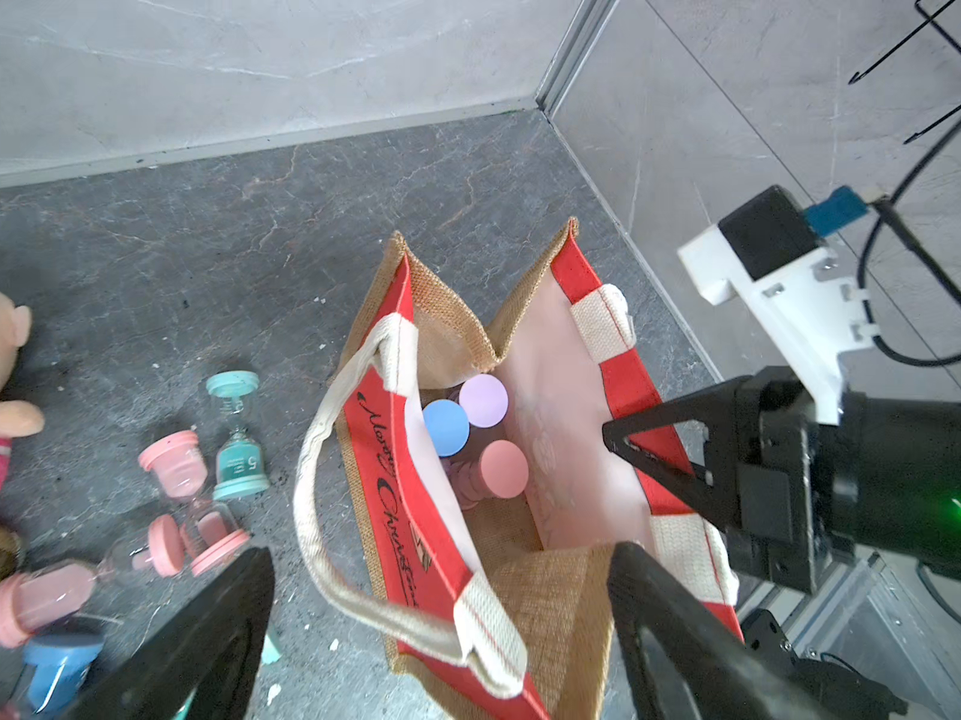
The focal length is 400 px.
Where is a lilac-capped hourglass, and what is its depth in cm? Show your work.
Pixel: (483, 401)
Endpoints: (465, 412), (505, 389)
Size in the image = sqrt((505 - 465)**2 + (412 - 389)**2) = 46 px
Actual size ~ 4.0 cm
Depth = focal length * actual size / size in the image = 400 * 4.0 / 46 = 34.8 cm
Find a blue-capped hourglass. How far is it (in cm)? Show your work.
Pixel: (445, 426)
Endpoints: (438, 400), (458, 452)
Size in the image = sqrt((458 - 438)**2 + (452 - 400)**2) = 56 px
Actual size ~ 4.2 cm
Depth = focal length * actual size / size in the image = 400 * 4.2 / 56 = 30.0 cm
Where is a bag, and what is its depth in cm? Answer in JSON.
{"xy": [565, 386], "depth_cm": 28.6}
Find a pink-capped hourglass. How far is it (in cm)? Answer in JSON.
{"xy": [504, 468], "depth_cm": 33.3}
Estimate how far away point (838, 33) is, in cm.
41.7
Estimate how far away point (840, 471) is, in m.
0.15
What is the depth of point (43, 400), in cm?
35.3
